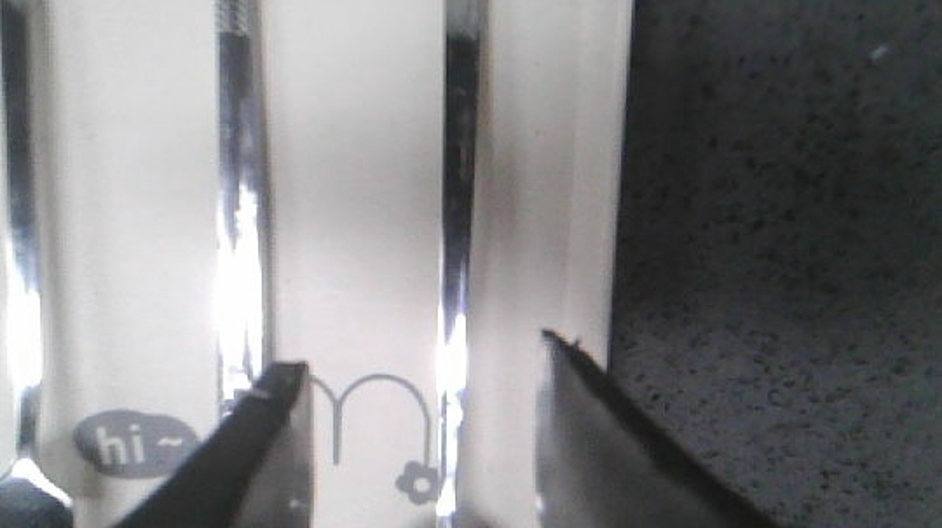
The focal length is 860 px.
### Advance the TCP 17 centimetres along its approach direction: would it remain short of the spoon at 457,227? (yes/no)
no

